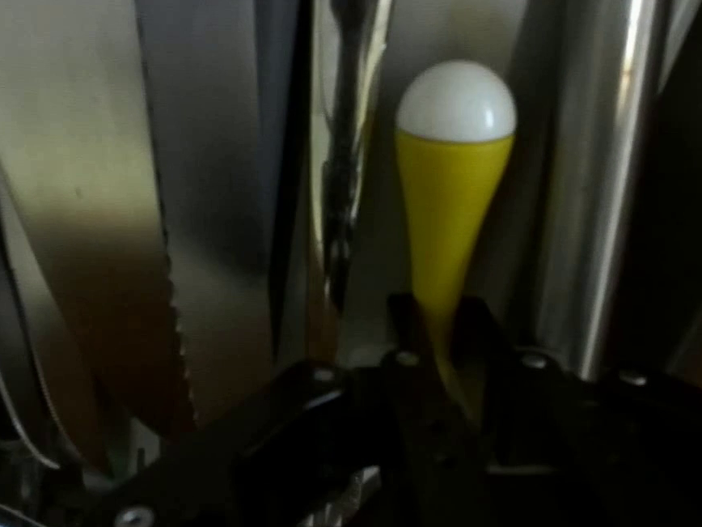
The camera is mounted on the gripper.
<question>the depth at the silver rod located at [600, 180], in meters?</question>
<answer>0.131</answer>
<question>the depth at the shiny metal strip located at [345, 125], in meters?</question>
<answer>0.144</answer>
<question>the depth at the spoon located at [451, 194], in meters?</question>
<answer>0.135</answer>
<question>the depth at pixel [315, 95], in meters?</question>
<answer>0.140</answer>
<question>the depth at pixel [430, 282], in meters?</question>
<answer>0.152</answer>
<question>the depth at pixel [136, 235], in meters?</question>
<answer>0.140</answer>
